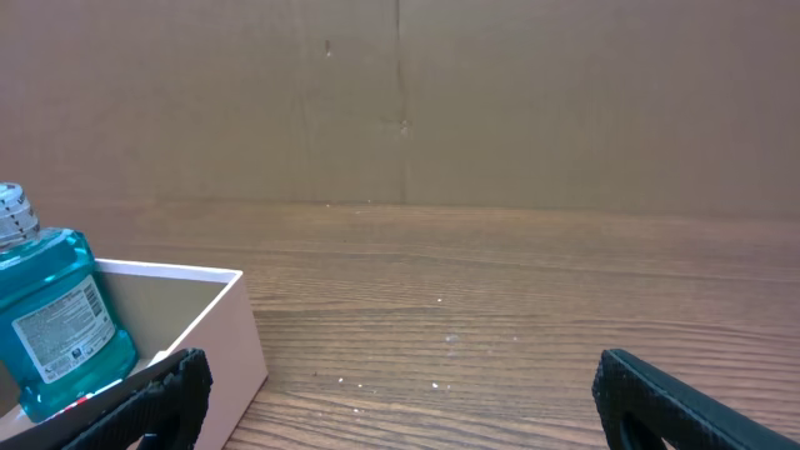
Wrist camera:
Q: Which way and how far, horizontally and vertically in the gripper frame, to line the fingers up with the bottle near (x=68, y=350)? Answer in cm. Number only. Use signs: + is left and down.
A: [23.8, 13.3]
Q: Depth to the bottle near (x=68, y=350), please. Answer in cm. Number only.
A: 29.0
